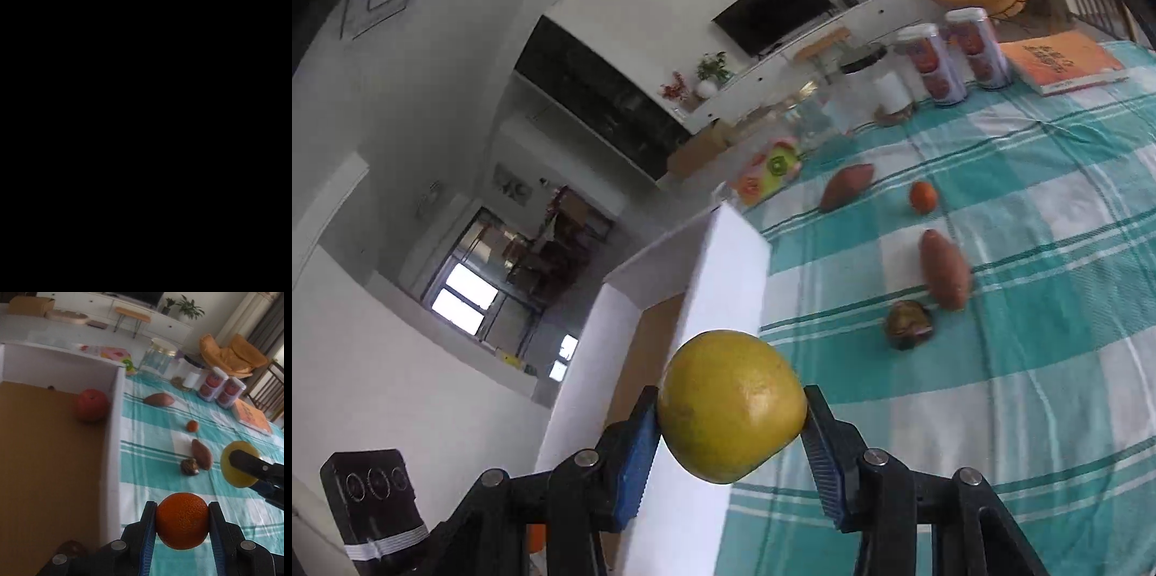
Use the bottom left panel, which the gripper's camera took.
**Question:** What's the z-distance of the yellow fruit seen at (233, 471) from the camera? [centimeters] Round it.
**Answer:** Approximately 19 centimeters

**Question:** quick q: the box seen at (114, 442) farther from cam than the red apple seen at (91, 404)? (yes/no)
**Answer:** No

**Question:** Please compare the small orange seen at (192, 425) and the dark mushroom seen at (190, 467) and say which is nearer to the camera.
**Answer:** The dark mushroom

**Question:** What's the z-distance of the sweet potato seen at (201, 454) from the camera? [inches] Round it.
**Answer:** Approximately 17 inches

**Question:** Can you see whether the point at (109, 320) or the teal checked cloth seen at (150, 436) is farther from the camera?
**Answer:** The point at (109, 320)

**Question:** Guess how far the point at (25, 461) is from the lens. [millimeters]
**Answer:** Approximately 285 millimeters

